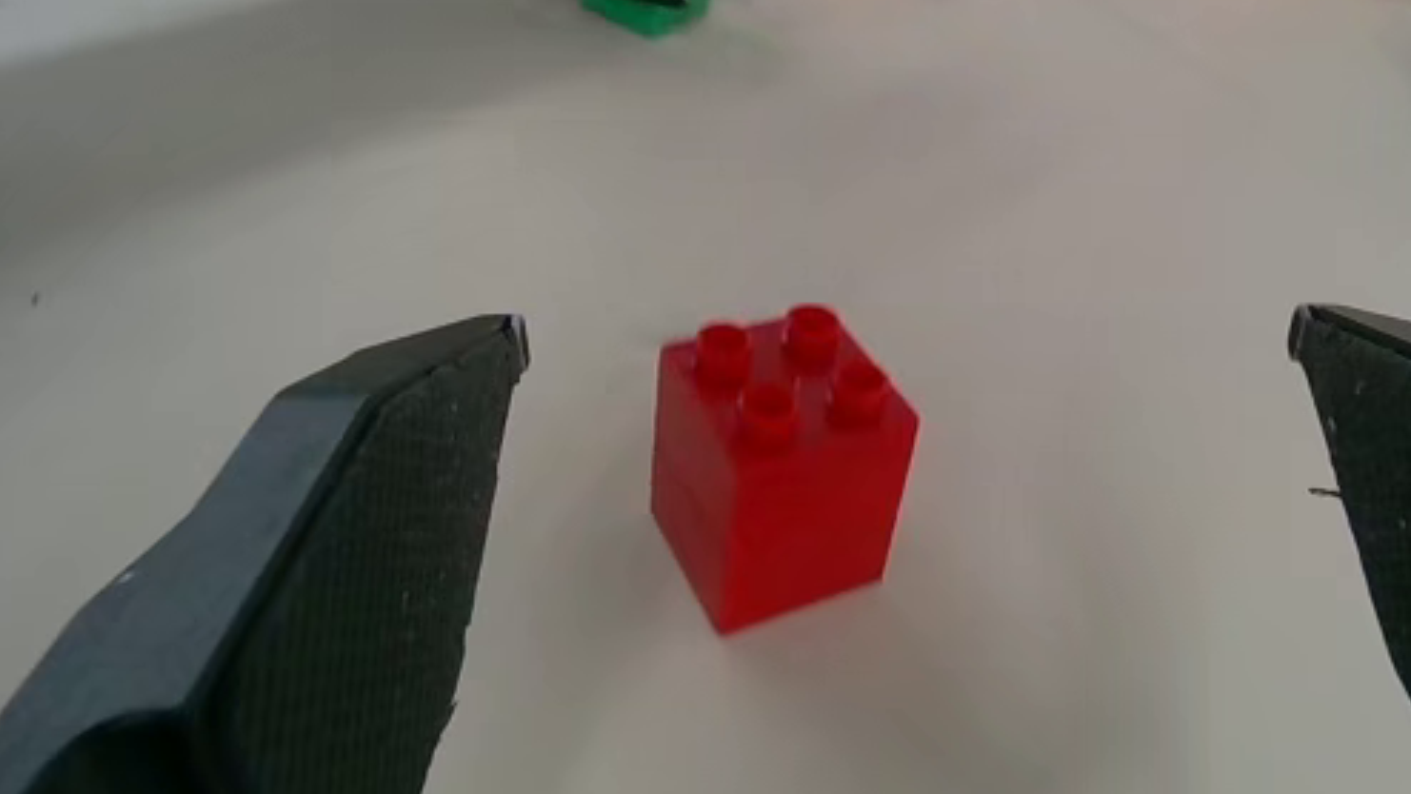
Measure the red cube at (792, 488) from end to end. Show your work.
Physical span ≈ 4.9 cm
Opposite edges: (734, 325), (832, 596)
Apparent span = √((832 − 734)² + (596 − 325)²) = 288 px
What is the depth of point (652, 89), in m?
0.343
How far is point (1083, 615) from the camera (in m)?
0.197
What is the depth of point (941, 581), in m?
0.199
